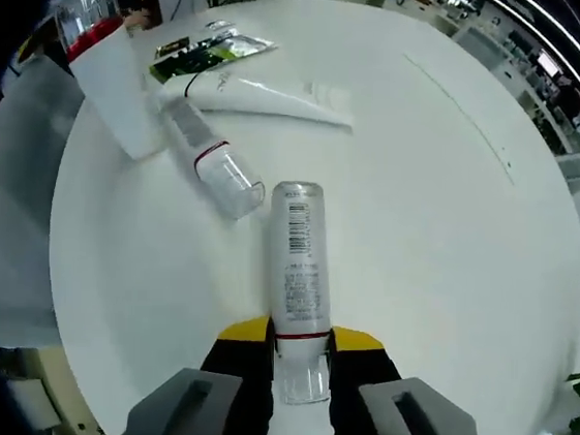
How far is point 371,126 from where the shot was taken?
18.7 centimetres

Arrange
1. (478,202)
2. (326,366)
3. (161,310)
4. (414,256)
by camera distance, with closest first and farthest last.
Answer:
(326,366) → (161,310) → (414,256) → (478,202)

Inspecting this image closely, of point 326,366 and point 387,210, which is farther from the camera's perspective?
point 387,210

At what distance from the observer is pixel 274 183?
0.157 m

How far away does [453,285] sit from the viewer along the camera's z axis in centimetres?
13.5

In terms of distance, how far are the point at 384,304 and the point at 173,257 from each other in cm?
14.7

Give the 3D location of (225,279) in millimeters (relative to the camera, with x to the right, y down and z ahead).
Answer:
(-41, 39, 131)

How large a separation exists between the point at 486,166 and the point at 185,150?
1.073 ft

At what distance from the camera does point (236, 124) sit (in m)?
0.177

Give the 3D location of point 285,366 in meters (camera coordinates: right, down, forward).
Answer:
(-0.003, 0.075, 0.092)

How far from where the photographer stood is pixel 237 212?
131mm

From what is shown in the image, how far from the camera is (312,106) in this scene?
0.175m

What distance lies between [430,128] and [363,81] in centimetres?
9.9

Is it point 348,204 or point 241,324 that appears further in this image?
point 348,204

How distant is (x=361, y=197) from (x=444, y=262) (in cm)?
8.8

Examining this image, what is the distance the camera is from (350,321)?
0.125 metres

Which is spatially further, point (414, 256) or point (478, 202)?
point (478, 202)

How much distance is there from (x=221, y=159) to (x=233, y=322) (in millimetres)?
101

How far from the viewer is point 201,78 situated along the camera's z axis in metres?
0.160

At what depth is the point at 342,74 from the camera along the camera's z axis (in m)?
0.220

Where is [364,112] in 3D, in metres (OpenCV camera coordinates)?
(0.074, -0.108, 0.194)

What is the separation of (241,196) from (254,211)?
26 millimetres

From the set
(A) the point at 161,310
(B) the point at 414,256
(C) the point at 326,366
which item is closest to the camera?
(C) the point at 326,366
